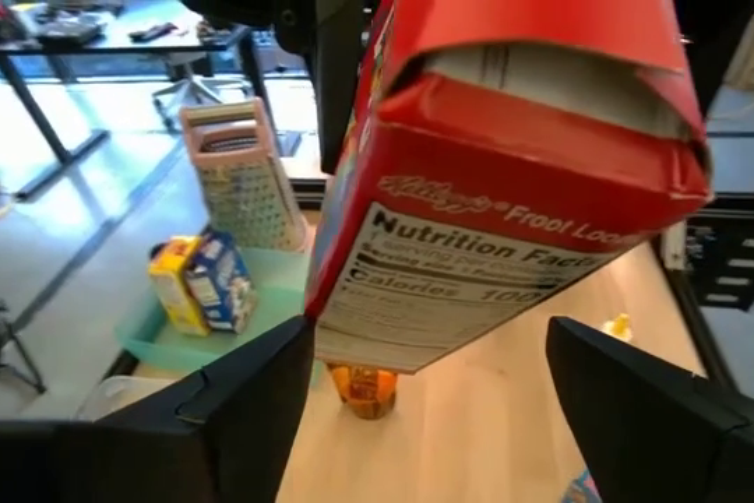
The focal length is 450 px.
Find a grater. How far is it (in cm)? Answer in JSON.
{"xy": [229, 134], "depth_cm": 62.5}
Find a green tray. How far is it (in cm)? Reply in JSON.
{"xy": [164, 348], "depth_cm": 53.9}
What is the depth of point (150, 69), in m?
3.519
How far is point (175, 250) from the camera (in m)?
0.564
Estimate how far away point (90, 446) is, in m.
0.039
